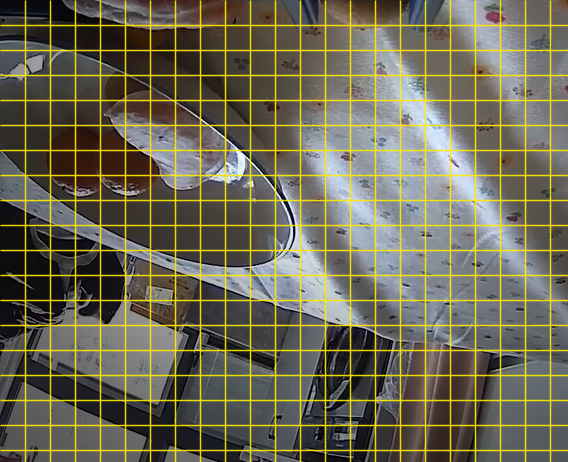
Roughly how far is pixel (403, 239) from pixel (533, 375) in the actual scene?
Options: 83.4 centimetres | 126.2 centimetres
83.4 centimetres
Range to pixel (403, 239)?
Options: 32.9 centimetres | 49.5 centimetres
32.9 centimetres
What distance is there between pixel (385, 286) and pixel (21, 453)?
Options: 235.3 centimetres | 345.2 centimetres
235.3 centimetres
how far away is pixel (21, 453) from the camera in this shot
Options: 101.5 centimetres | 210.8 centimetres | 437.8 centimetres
210.8 centimetres
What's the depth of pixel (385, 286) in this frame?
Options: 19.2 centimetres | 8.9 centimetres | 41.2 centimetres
41.2 centimetres
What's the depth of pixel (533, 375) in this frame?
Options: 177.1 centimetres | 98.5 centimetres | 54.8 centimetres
98.5 centimetres
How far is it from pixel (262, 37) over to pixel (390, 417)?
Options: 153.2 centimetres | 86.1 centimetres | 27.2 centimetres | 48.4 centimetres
153.2 centimetres
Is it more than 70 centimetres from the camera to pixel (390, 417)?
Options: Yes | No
Yes
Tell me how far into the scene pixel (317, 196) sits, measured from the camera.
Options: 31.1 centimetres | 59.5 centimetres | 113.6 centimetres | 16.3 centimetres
31.1 centimetres
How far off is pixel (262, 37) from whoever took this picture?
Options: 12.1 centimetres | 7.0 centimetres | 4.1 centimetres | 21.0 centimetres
21.0 centimetres
